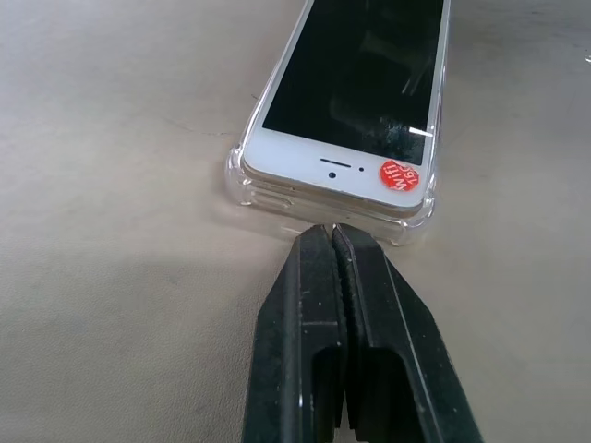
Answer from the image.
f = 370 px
[request] the depth at the surface at 259,256? (Unit: meters) Digits only.
[reply] 0.104
[request] Compare the depth of the surface at 78,63 and the surface at 166,269; which is closer to the camera?
[reply] surface at 166,269
[request] How far is the small red sticker near 400,173 from me, looking through this camera? (Unit: meters) Digits only.
[reply] 0.106
[request] What is the distance between the surface at 78,63 and the small red sticker near 400,173, measured point to point? (Unit: meters) Digits only.
[reply] 0.124
[request] Taking depth into account, what's the distance between the surface at 166,269 and the surface at 41,352? (Unit: meters) Digits only.
[reply] 0.035
[request] how far is the surface at 434,253 from the surface at 244,162 in real life
(Unit: meters) Digits only.
[reply] 0.062
